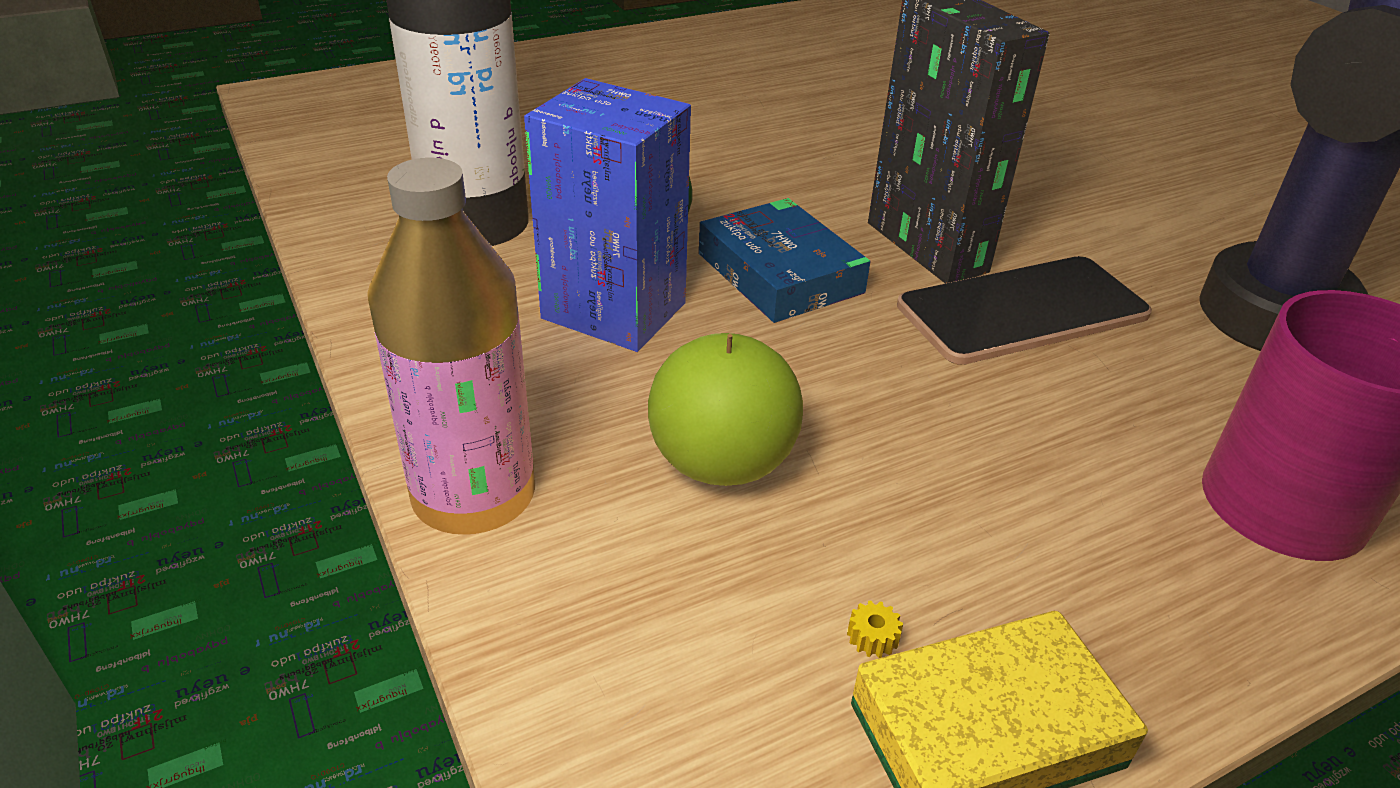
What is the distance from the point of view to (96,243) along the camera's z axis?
81.87 inches

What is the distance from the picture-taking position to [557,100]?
578mm

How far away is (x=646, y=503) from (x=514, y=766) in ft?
0.513

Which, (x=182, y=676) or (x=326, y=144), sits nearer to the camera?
(x=326, y=144)

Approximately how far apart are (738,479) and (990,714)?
166 mm

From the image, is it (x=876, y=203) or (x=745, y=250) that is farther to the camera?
(x=876, y=203)

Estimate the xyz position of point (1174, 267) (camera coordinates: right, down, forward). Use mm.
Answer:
(337, -90, 723)

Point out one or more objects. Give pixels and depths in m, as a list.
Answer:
- box (610,209): 0.571 m

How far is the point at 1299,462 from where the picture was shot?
19.01 inches

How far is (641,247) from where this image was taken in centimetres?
58.3

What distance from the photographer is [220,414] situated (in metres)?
1.685

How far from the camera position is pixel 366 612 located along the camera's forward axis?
54.38 inches

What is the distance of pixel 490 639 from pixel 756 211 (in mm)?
373

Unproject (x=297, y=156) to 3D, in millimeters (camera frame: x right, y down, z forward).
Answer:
(-321, -189, 811)

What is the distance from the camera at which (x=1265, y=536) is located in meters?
0.513

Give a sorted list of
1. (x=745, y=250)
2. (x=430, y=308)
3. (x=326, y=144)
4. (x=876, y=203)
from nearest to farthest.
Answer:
1. (x=430, y=308)
2. (x=745, y=250)
3. (x=876, y=203)
4. (x=326, y=144)

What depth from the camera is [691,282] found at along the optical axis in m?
0.688

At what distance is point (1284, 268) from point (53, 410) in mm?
1775
